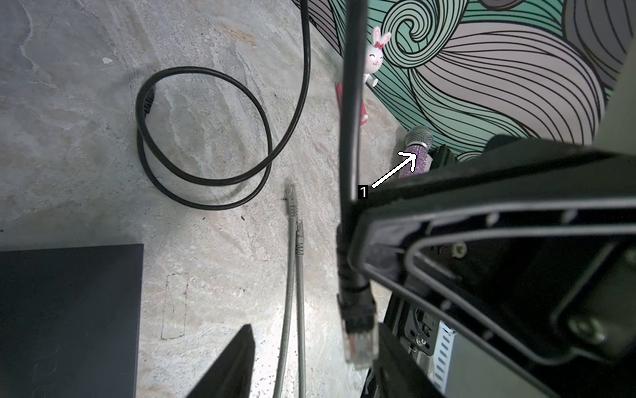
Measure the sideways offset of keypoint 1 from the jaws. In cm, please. right by 18.6
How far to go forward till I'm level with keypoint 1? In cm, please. 33.0
